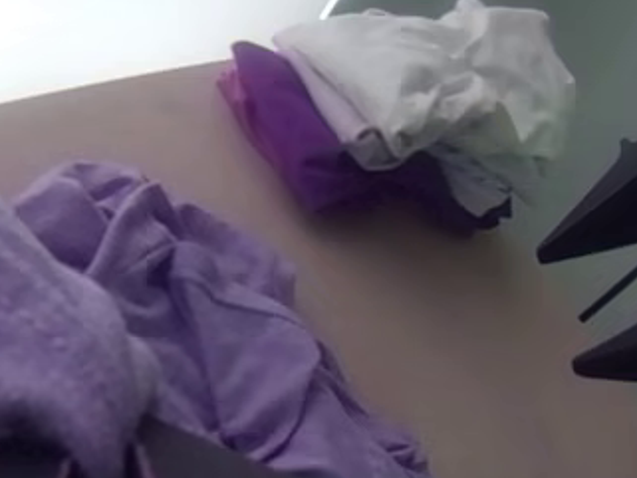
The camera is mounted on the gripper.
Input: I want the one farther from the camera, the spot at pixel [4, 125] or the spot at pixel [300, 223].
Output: the spot at pixel [300, 223]
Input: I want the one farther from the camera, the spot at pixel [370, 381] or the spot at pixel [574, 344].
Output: the spot at pixel [574, 344]
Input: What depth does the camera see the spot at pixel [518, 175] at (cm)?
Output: ~61.6 centimetres
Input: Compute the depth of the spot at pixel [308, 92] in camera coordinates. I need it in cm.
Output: ~56.4 centimetres
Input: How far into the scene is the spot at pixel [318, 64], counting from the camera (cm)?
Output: ~54.5 centimetres
